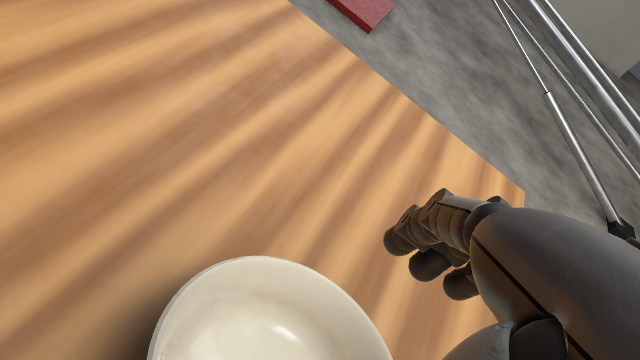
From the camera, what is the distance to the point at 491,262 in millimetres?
94

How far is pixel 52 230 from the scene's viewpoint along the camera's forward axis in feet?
0.932

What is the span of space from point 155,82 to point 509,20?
4376 millimetres

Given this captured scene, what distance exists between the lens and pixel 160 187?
0.341m

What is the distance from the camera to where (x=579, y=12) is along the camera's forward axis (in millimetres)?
4950

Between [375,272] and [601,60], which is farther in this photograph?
[601,60]

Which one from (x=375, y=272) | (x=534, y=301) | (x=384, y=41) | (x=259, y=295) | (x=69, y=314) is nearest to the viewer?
(x=534, y=301)

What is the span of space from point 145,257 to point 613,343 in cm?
28.1

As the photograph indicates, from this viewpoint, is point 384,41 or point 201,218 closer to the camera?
point 201,218

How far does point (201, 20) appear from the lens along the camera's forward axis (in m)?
0.489

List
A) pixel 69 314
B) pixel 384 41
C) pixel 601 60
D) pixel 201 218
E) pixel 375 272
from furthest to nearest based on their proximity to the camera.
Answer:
pixel 601 60 → pixel 384 41 → pixel 375 272 → pixel 201 218 → pixel 69 314

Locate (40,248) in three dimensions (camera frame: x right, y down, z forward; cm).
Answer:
(-15.0, 3.7, 27.4)

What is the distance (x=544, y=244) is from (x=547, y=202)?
258.7 cm

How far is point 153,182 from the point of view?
34.1cm

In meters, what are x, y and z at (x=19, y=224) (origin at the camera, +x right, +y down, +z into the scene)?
(-0.163, 0.024, 0.277)

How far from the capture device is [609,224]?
2.642 metres

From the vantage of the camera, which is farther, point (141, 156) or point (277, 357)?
point (141, 156)

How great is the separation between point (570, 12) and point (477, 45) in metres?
2.255

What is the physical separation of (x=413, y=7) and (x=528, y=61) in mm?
834

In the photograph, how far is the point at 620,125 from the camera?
2681 millimetres

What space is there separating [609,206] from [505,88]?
0.937 meters

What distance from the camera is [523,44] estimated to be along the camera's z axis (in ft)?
13.122

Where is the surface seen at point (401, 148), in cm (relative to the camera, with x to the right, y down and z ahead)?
(8.6, -3.3, 53.8)
